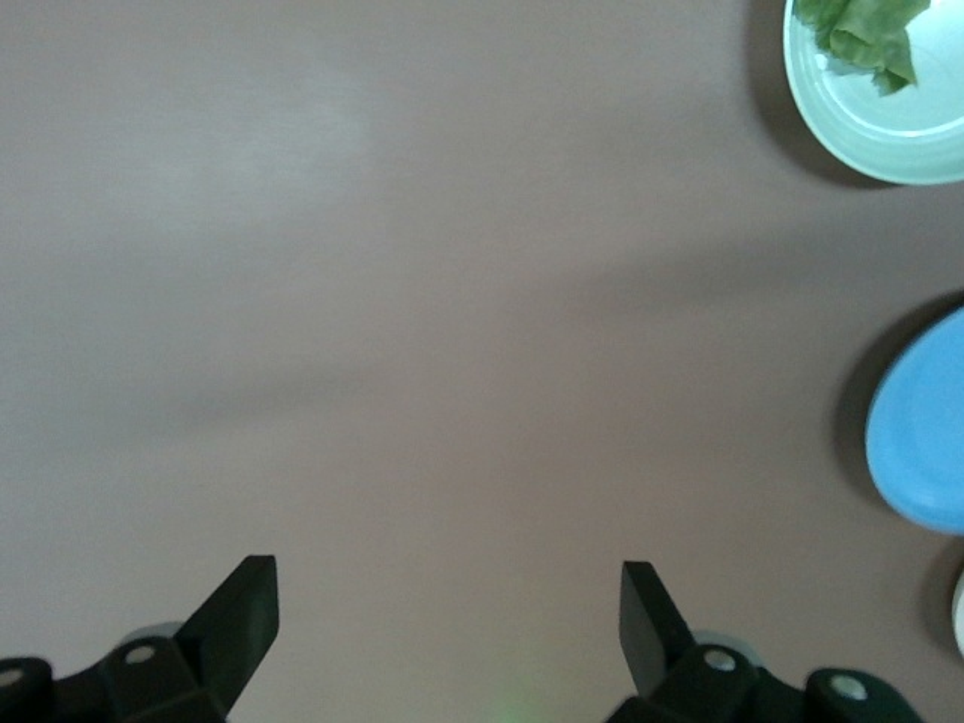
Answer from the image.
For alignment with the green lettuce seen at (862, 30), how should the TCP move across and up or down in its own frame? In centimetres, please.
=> The alignment correction needed for the green lettuce seen at (862, 30) in the gripper frame is 23.5 cm to the right and 24.8 cm up.
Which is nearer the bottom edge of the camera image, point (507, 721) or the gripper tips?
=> Point (507, 721) is closer to the bottom edge than the gripper tips.
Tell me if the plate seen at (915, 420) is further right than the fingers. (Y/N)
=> Y.
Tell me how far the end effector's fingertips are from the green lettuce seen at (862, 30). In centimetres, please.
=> The fingertips are 39.9 cm from the green lettuce seen at (862, 30).
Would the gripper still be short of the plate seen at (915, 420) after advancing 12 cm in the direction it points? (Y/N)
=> Y.
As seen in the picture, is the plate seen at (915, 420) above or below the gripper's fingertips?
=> The plate seen at (915, 420) appears above the gripper's fingertips in the picture.
